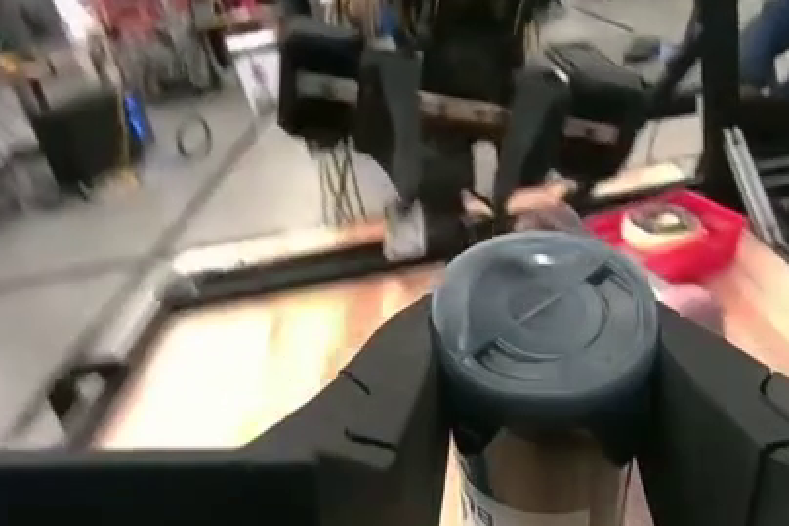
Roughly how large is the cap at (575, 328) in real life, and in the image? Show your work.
Actual span: about 3.1 cm
Opposite edges: (434, 328), (657, 328)
Span in pixels = 657 - 434 = 223 px
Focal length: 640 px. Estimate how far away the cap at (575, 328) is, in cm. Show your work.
Depth = focal length * actual span / span in pixels = 640 * 3.1 / 223 = 8.9 cm
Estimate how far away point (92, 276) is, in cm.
304.4
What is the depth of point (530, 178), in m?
0.312
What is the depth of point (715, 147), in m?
0.792
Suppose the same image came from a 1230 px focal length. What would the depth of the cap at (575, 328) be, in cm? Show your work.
Depth = focal length * actual span / span in pixels = 1230 * 3.1 / 223 = 17.1 cm
